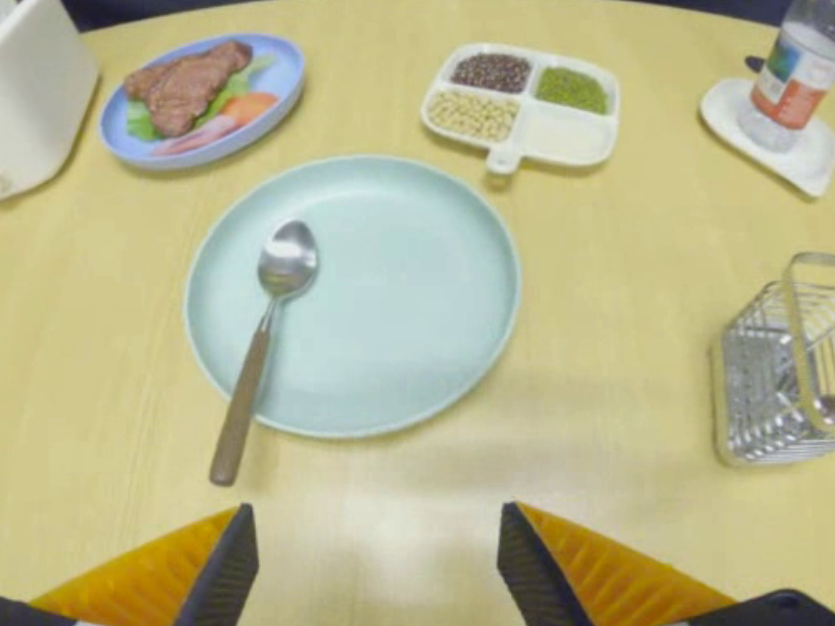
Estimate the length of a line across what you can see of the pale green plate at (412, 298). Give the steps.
Physical size ≈ 20.2 cm
Edges: (188, 327), (520, 267)
Size in the image = √((520 − 188)² + (327 − 267)²) = 337 px
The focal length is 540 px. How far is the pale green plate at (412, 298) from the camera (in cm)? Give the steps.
Distance from the camera = focal length × physical size ÷ size in the image = 540 × 20.2 ÷ 337 = 32.4 cm
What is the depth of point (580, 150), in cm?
38.0
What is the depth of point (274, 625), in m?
0.217
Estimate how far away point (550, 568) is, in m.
0.101
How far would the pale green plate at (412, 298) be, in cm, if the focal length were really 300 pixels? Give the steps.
Distance from the camera = focal length × physical size ÷ size in the image = 300 × 20.2 ÷ 337 = 18.0 cm
